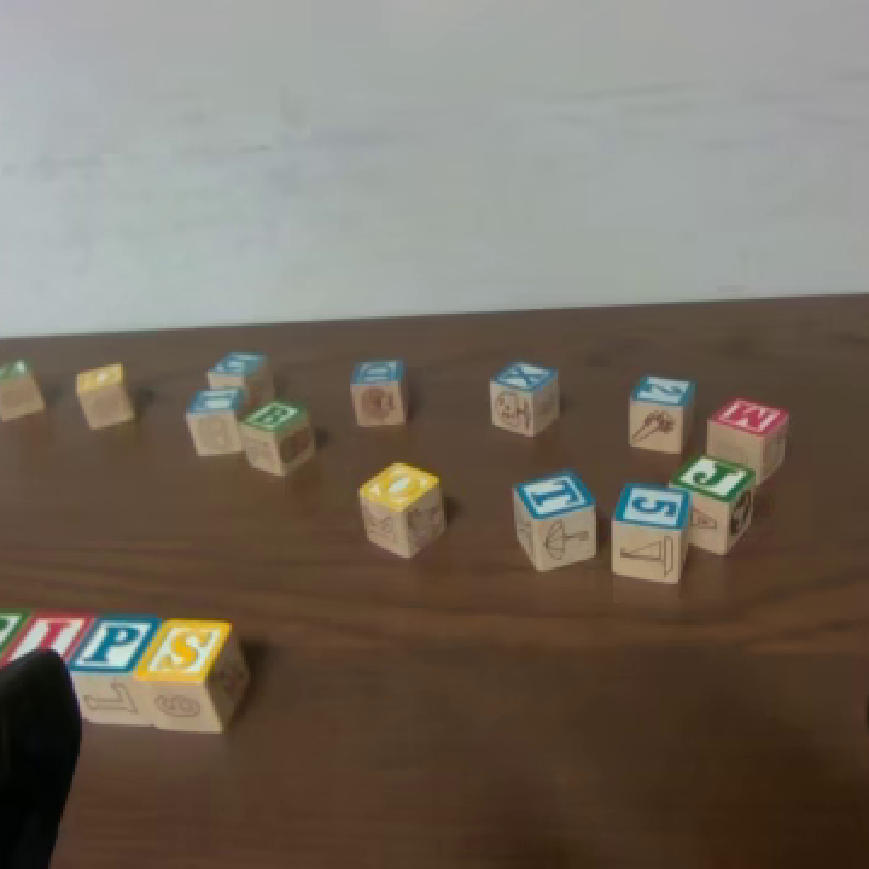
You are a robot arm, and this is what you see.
> Along the approach axis only, how far from the fingertips to the cube @ [650, 517] in centimeters? Answer in a sentence.
It's 22.0 cm.
> To center the gripper on the cube @ [650, 517], go left or right? Answer in a sentence.
I'd say right.
